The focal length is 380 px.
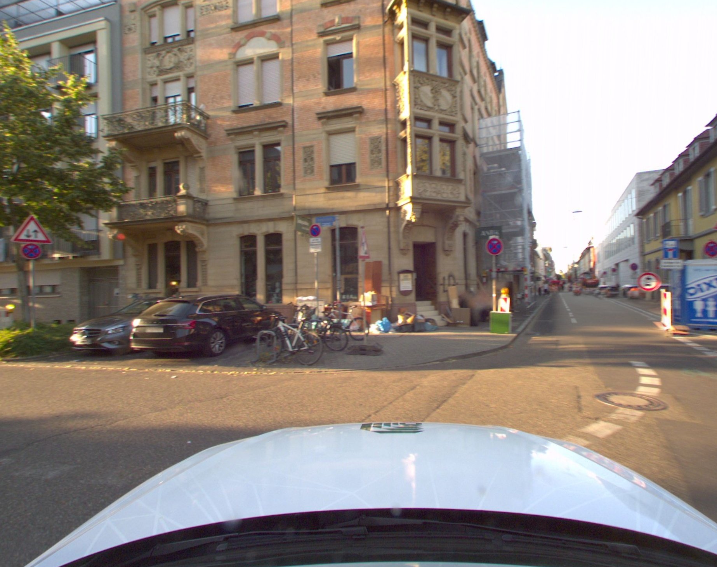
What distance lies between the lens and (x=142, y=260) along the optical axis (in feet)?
59.2

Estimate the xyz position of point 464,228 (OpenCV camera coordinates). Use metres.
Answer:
(4.77, -2.41, 16.40)

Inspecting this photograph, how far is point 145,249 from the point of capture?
59.3 feet

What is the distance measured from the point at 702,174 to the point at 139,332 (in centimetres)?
2706

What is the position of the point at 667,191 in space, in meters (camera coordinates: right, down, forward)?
(21.65, -6.36, 24.61)

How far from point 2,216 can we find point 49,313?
969 cm

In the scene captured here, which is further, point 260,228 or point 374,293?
point 260,228

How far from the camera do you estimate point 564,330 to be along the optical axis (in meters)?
12.7

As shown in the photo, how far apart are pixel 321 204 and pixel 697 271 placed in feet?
43.1

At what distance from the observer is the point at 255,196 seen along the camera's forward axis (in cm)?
1602

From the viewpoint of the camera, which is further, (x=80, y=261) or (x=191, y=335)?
(x=80, y=261)

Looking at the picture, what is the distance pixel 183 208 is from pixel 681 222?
97.1 ft

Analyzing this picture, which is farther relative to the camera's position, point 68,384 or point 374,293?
point 374,293

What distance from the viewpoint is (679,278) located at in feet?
35.9

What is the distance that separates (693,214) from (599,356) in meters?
20.9

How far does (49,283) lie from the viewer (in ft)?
66.2

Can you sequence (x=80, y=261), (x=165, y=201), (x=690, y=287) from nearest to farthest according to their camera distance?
(x=690, y=287) < (x=165, y=201) < (x=80, y=261)

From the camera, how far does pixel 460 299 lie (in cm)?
1442

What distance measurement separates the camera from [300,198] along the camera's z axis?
50.2 feet

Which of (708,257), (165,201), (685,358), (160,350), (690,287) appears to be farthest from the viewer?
(165,201)

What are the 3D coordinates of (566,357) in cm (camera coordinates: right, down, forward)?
(440, 154, 763)

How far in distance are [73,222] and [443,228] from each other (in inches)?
478

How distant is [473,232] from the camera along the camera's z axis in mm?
17912
